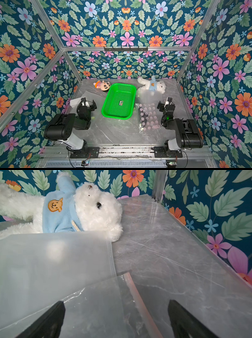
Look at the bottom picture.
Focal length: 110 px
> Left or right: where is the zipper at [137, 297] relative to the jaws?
right
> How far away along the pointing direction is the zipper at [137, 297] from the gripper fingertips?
about 60 millimeters
